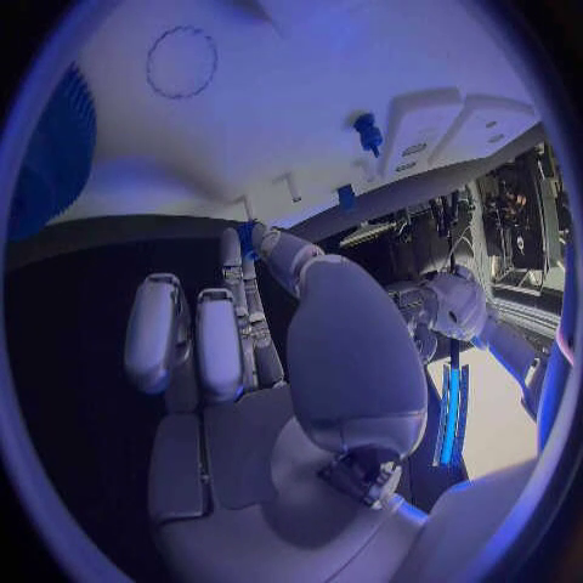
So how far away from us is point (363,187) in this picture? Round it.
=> 8 inches
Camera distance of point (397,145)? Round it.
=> 4 inches
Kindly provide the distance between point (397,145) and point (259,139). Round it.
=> 4 inches
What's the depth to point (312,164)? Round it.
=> 5 inches
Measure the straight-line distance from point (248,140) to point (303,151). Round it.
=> 2 inches
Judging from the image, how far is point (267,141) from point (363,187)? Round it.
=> 7 inches
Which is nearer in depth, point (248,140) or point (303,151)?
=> point (248,140)
